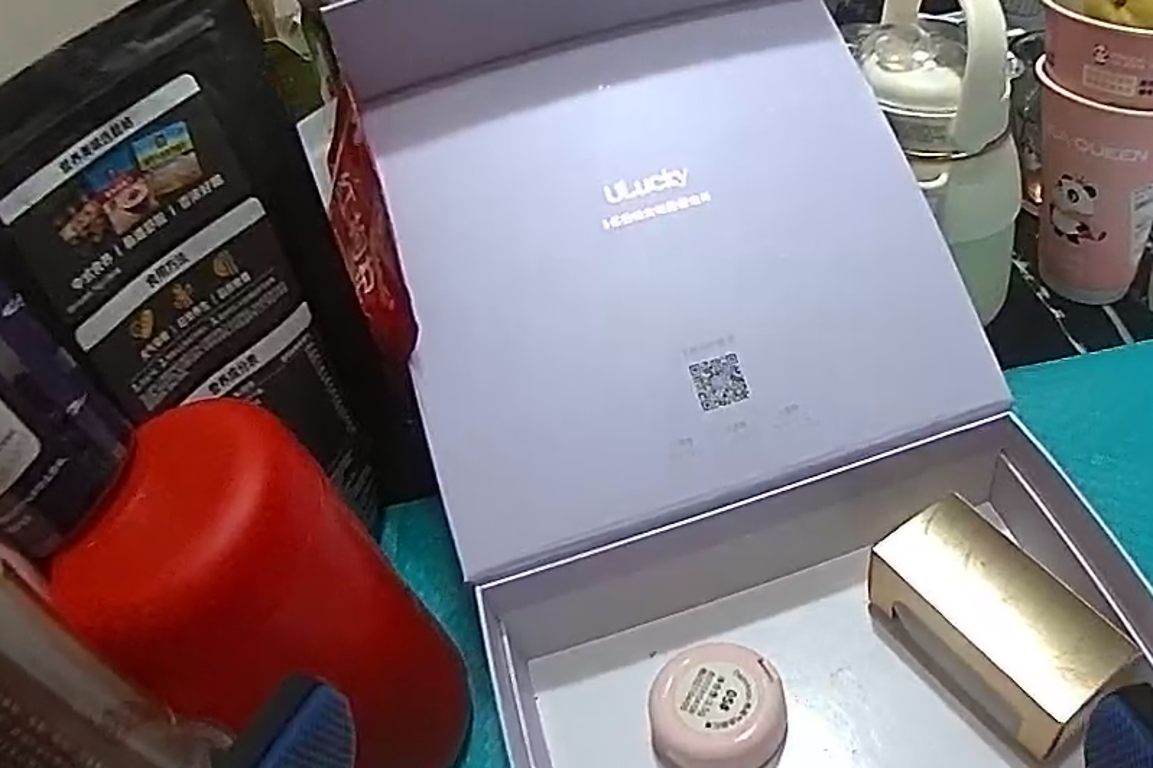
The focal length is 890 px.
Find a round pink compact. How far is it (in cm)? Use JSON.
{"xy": [717, 703], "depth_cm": 30.4}
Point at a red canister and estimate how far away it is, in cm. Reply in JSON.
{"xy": [220, 573], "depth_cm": 21.6}
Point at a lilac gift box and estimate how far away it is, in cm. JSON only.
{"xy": [701, 345], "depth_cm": 33.7}
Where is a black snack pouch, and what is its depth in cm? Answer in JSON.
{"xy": [132, 176], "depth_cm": 25.6}
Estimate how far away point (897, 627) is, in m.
0.342
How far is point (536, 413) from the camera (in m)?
0.326
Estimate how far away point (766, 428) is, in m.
0.331
